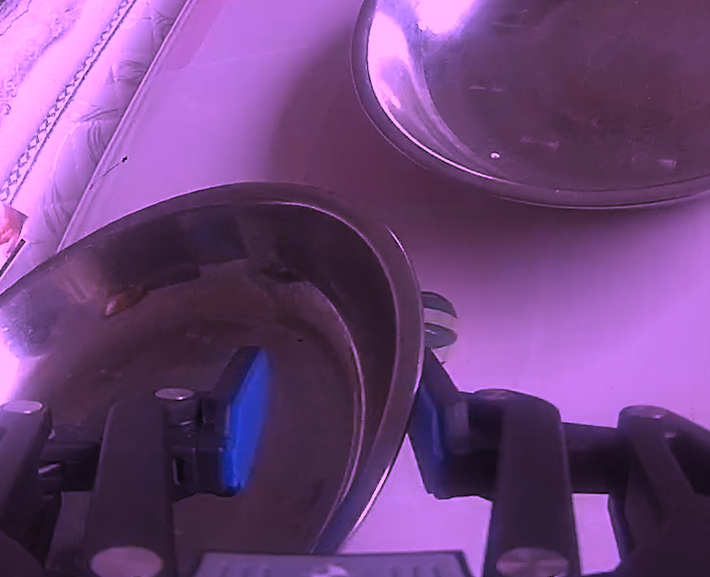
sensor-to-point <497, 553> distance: 63mm
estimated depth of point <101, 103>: 488mm
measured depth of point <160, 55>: 402mm
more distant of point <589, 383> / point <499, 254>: Point <499, 254>
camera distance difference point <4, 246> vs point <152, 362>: 164mm
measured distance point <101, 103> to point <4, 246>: 169mm
